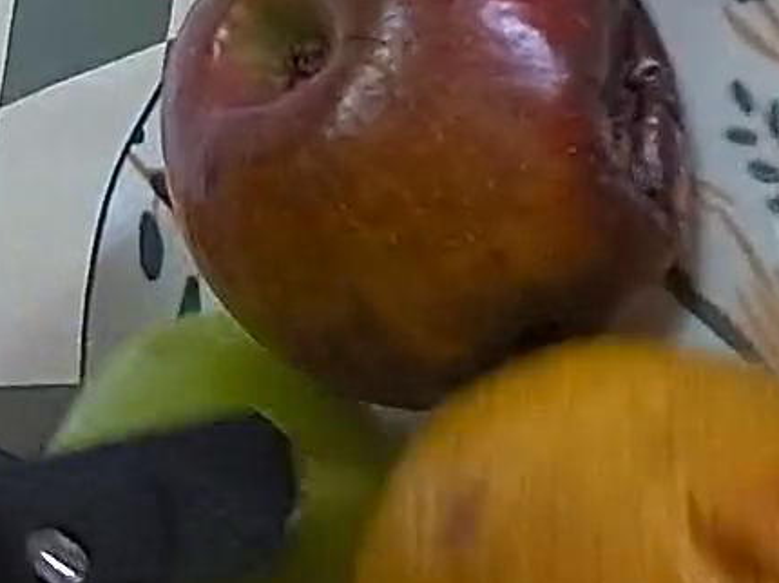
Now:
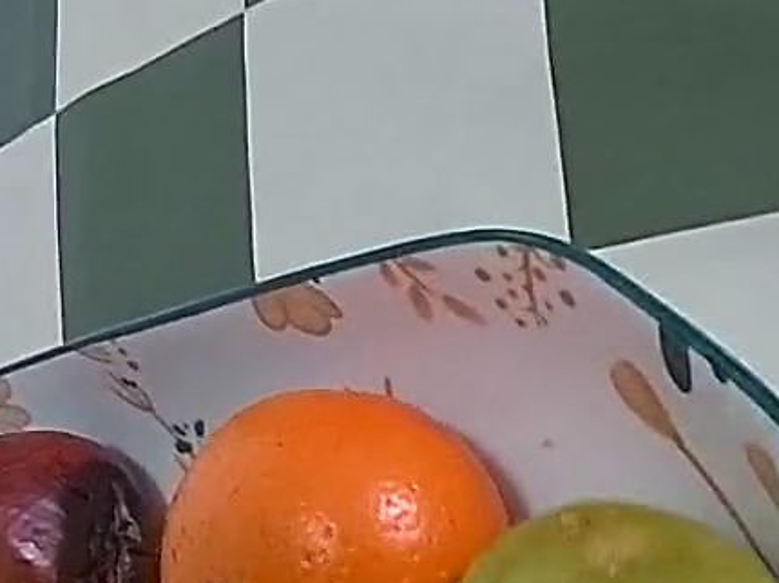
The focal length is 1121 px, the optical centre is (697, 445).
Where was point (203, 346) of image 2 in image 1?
out of view
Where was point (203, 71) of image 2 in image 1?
out of view
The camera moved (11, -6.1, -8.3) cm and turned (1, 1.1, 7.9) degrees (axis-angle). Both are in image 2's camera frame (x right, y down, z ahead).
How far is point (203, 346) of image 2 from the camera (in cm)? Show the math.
In image 1: out of view, so can't triangulate
Depth by eye ≈ 20.7 cm
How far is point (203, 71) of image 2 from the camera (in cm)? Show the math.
In image 1: out of view, so can't triangulate
Depth by eye ≈ 23.8 cm
